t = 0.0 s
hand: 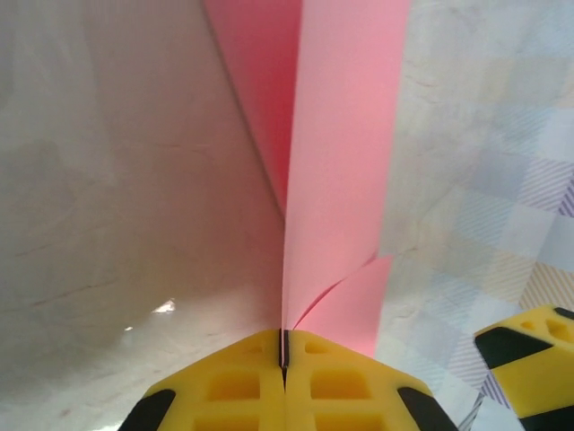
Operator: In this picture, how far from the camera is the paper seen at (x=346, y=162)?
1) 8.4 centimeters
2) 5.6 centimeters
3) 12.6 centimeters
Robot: 3
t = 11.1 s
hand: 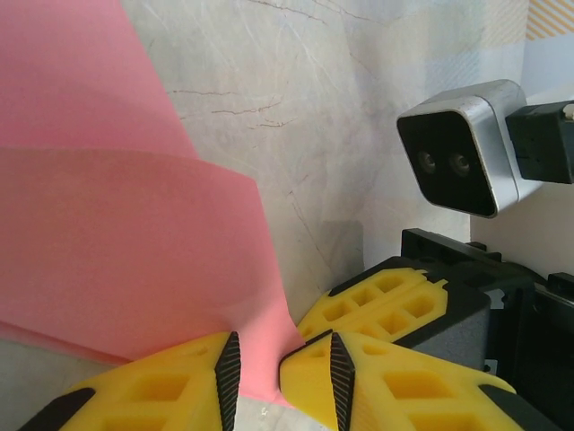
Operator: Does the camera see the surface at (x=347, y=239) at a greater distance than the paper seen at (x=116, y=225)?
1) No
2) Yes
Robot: 2
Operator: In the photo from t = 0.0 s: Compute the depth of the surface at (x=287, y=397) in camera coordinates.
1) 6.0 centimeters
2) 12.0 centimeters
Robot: 1
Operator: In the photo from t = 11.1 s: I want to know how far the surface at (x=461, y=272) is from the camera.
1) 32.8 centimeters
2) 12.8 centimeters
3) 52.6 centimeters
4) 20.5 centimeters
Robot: 2
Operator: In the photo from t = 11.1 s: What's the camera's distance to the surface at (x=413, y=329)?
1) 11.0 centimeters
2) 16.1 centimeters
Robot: 1
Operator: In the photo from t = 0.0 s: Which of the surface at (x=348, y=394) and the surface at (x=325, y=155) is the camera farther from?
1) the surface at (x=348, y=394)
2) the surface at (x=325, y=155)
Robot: 2
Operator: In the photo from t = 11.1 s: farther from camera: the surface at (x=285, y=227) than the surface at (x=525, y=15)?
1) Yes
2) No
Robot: 2
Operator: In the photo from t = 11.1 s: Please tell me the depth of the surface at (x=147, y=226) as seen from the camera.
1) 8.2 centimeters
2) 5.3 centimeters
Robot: 1
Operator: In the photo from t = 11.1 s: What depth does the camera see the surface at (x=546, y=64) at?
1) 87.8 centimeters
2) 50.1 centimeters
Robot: 2
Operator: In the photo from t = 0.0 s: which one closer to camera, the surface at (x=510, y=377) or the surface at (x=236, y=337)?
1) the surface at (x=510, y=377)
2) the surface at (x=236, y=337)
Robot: 2
